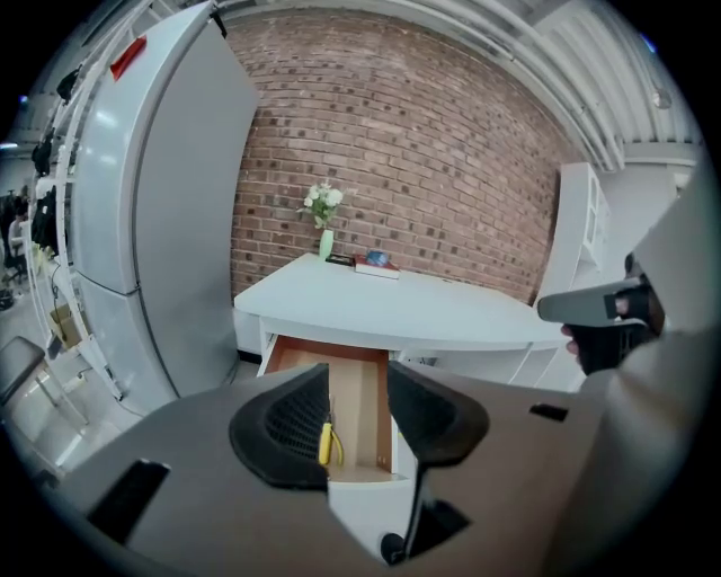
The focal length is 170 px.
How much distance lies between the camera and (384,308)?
349 mm

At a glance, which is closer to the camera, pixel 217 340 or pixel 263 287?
pixel 263 287

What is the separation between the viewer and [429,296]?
1.640ft

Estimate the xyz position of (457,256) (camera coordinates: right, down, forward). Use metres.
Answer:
(0.561, -0.166, 0.881)

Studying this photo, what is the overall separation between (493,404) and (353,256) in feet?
2.471

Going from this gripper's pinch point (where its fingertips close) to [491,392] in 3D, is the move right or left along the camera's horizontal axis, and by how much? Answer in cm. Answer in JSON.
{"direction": "right", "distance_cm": 4.0}

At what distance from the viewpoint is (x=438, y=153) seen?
692mm

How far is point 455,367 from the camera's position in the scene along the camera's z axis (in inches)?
30.89

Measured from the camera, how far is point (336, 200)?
0.653 metres

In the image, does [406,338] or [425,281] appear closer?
[406,338]

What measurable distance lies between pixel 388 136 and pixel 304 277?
77.4 centimetres

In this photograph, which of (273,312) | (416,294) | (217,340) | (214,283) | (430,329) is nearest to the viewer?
(273,312)

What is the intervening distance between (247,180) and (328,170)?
389 millimetres

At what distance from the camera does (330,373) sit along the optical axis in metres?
0.421

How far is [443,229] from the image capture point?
823 mm

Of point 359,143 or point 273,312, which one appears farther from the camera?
point 359,143

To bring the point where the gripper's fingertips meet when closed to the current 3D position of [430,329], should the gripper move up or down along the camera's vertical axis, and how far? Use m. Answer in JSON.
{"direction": "down", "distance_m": 0.028}

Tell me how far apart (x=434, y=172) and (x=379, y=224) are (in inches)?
15.80

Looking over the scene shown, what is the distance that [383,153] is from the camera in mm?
675

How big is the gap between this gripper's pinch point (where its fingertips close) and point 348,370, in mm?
376

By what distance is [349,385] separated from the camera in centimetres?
40.6

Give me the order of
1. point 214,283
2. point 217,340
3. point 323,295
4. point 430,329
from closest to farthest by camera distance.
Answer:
point 430,329
point 323,295
point 214,283
point 217,340

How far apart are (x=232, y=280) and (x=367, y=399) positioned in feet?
2.784

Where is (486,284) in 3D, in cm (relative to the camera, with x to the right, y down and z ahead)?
(83.5, -0.7, 96.8)

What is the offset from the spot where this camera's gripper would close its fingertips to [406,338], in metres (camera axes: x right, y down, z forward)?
(0.092, 0.060, 0.236)

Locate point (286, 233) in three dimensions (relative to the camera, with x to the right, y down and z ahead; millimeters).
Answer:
(-341, -243, 743)

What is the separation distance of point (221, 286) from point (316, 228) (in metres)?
0.509
